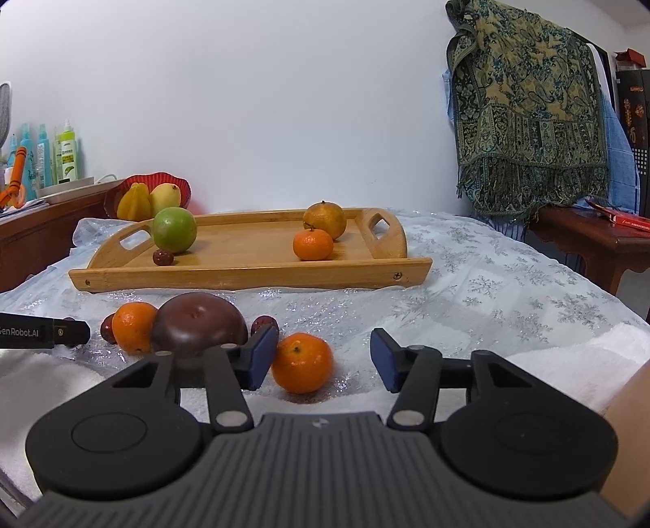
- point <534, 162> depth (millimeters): 633
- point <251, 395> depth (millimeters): 157
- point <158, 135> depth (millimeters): 720
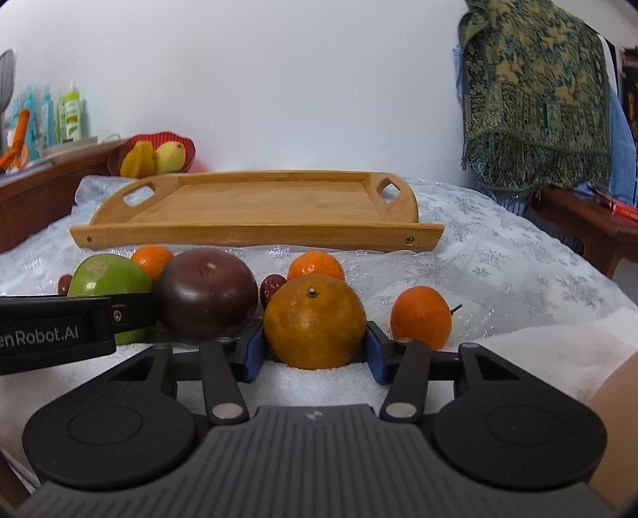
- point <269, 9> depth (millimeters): 581
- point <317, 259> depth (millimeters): 192
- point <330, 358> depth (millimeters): 120
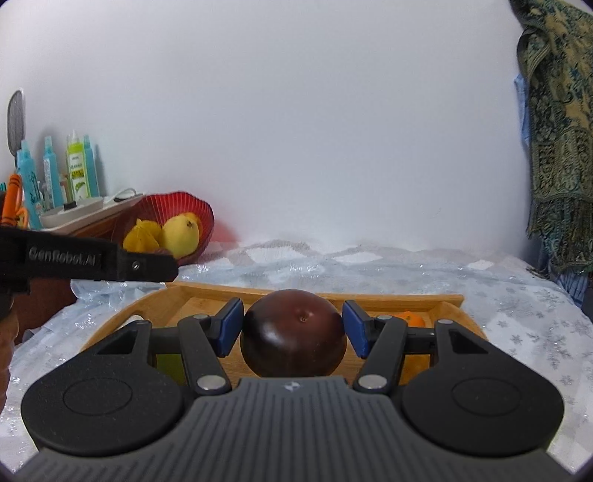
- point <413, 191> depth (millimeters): 541
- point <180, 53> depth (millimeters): 528
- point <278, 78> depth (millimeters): 516
